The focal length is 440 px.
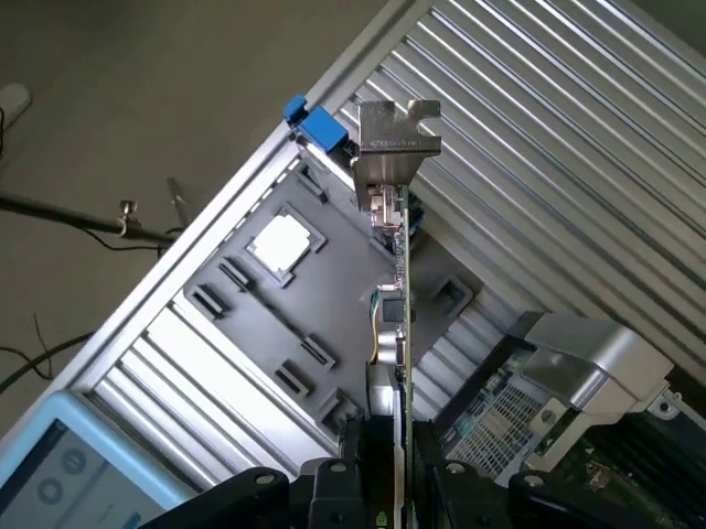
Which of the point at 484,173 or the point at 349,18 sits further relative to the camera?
the point at 349,18

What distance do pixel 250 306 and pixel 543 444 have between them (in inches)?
10.92

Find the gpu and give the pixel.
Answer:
[400,331]

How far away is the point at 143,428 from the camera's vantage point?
0.43m

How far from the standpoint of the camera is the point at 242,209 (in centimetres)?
43.6

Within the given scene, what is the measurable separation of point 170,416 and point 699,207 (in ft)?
1.85

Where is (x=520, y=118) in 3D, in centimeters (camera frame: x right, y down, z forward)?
(16.9, -15.2, 43.4)

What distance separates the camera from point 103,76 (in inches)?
53.22

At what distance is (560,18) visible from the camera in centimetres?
43.9

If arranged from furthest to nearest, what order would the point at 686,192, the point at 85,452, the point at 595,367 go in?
the point at 686,192, the point at 85,452, the point at 595,367

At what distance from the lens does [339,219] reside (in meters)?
0.43

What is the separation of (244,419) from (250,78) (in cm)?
117.2

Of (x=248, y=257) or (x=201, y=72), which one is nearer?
(x=248, y=257)

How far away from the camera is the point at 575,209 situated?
1.406 ft

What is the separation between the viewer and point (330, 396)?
1.362 ft

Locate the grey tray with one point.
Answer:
(325, 298)

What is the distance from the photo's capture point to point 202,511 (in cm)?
8.2

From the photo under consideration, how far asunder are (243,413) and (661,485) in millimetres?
394

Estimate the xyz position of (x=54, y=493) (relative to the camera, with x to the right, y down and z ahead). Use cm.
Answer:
(-27.3, 20.5, 39.4)
